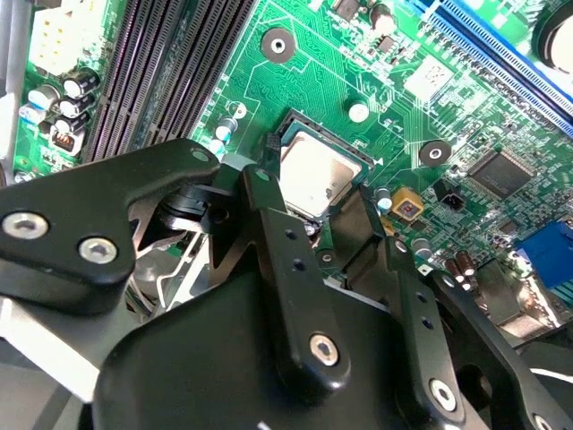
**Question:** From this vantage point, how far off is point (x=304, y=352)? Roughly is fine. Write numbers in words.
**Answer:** six centimetres

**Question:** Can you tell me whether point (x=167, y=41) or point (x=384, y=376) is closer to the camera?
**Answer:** point (x=384, y=376)

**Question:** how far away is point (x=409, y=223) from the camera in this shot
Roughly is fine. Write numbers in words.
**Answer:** seventeen centimetres

